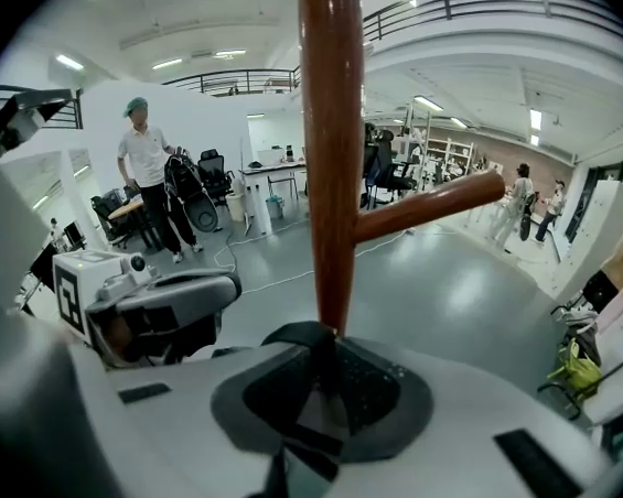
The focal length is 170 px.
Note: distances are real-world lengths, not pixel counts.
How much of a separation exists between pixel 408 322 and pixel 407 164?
2211 millimetres

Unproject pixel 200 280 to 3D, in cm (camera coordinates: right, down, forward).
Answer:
(-8.6, 2.3, 11.5)

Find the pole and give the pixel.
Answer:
[333,152]

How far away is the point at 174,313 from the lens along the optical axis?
0.102m

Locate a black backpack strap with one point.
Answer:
[319,355]

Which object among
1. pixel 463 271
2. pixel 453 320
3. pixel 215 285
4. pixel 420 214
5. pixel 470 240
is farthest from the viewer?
pixel 470 240

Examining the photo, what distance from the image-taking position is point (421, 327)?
40.88 inches

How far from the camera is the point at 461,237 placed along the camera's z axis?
216.1cm

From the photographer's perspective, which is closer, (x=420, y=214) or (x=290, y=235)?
(x=420, y=214)

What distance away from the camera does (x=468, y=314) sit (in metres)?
1.069

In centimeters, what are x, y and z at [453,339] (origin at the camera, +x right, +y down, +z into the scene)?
(108.5, 69.2, 92.3)

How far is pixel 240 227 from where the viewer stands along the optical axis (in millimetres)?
2376

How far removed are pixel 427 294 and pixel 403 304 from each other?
30.4 centimetres

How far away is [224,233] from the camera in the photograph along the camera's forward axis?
2255 millimetres

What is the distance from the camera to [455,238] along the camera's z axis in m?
2.111

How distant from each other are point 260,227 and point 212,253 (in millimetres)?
750

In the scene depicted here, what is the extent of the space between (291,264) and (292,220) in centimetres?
100.7

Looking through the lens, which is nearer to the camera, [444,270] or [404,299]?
[404,299]

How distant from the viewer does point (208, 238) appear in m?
2.159
